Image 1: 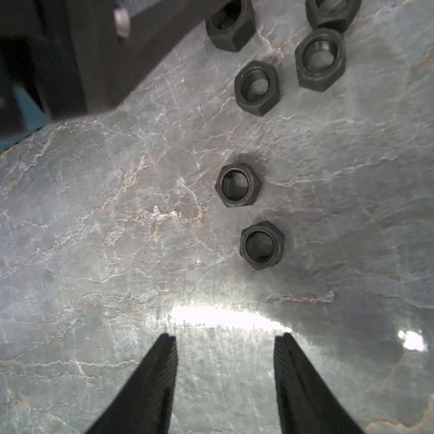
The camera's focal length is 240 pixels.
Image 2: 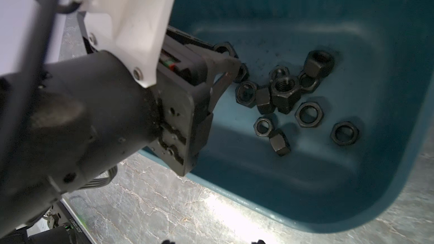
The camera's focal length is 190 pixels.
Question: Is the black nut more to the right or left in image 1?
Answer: right

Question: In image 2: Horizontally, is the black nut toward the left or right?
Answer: right

